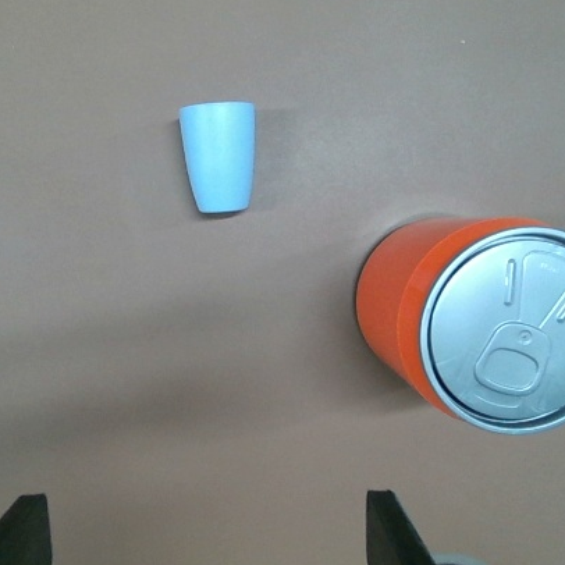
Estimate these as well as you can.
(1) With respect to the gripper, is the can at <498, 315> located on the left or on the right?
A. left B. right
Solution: B.
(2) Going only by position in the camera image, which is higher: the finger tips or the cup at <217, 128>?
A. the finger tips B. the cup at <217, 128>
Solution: B.
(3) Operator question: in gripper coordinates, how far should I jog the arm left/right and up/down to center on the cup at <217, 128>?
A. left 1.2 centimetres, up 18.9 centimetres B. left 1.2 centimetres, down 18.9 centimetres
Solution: A.
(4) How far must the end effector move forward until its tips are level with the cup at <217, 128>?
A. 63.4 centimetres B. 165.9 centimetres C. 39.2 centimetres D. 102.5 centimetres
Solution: C.
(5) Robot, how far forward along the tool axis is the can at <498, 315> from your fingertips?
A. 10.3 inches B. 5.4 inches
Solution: A.
